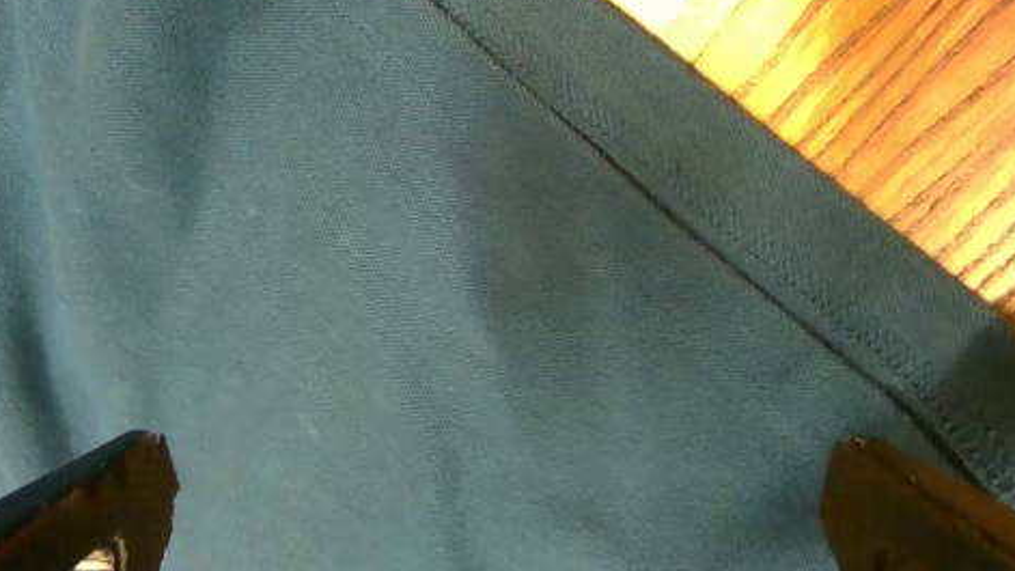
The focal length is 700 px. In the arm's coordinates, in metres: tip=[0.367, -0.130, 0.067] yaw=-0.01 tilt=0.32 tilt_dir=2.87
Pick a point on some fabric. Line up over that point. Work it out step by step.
Fabric: at (285, 197)
Spot straight below the gripper: (597, 262)
Error right in the picture ~ -0.084 m
Error up in the picture ~ 0.006 m
Picture right, in the arm's axes = (cos(yaw), sin(yaw)) = (cos(-0.01), sin(-0.01)) = (1.000, -0.010)
Picture up, in the arm's axes = (-sin(yaw), cos(yaw)) = (0.010, 1.000)
Move = error right * picture right + error up * picture up = -0.084 * (1.000, -0.010) + 0.006 * (0.010, 1.000) = (-0.084, 0.007) m
New position = tip + move = (0.367, -0.130) + (-0.084, 0.007) = (0.283, -0.123) m
Distance to move = sqrt((-0.084)**2 + 0.007**2) = 0.084 m
Lined up to begin with (within 0.02 m)? 0.084 >= 0.02, so no
